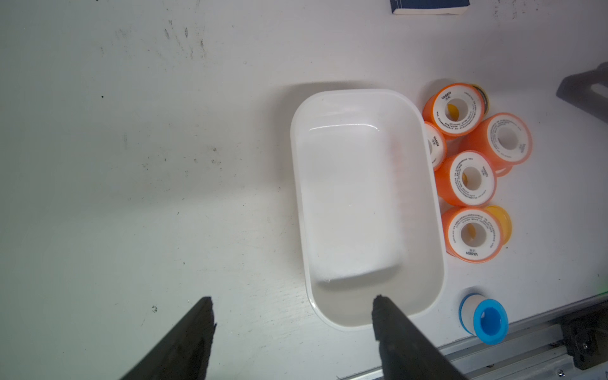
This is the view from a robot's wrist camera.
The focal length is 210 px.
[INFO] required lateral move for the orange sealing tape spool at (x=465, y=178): Right.
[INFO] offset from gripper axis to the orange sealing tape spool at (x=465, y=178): 235mm right, 39mm down.
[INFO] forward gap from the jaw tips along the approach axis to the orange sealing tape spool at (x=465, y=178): 214mm.
